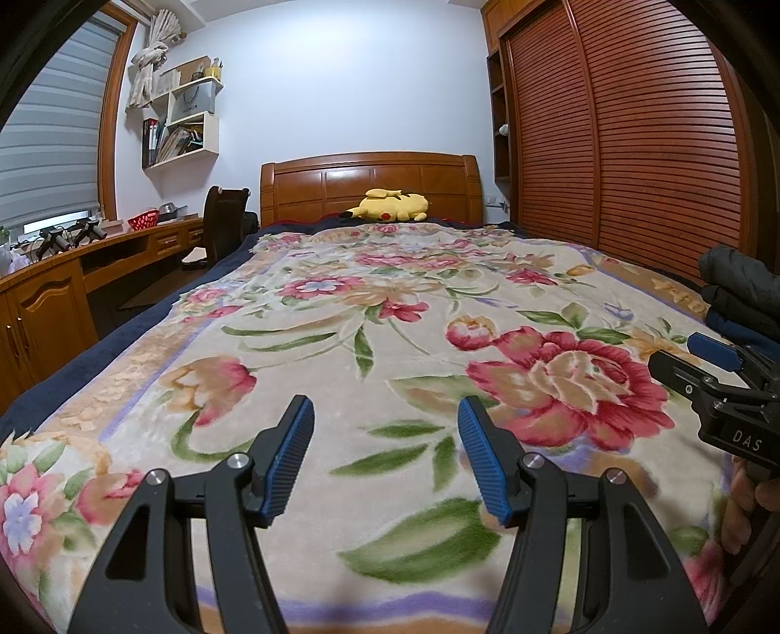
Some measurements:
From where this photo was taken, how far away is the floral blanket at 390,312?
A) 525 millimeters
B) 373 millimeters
A)
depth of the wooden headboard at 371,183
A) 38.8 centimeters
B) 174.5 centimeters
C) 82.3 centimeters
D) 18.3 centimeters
B)
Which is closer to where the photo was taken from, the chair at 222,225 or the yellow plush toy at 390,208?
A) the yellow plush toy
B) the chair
B)
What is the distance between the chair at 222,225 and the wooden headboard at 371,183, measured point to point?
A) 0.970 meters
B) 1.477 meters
A)
